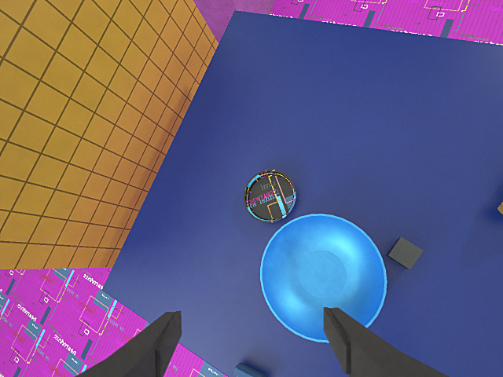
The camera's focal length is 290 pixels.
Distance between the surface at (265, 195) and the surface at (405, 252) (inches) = 9
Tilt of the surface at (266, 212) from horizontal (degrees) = 0
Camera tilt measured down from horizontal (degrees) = 67
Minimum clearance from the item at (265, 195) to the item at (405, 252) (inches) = 6
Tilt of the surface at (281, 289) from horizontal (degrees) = 44
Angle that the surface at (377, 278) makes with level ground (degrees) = 59
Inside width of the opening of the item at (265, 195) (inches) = 4
